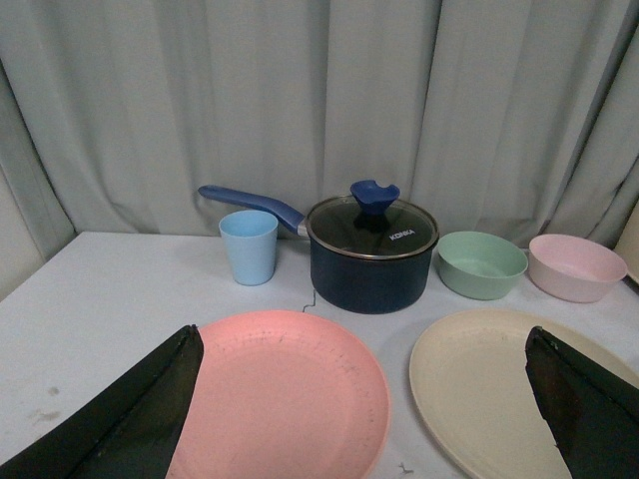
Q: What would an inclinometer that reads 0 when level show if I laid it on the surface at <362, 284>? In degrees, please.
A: 84
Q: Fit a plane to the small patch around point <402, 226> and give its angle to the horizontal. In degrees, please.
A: 1
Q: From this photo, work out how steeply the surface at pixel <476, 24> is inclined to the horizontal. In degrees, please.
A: 84
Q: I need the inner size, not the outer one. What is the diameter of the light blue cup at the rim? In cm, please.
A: 7
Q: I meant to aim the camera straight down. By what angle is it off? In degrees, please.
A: 60
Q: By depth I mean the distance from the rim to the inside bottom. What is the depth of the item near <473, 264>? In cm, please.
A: 4
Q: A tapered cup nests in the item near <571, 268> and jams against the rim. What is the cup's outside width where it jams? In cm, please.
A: 11
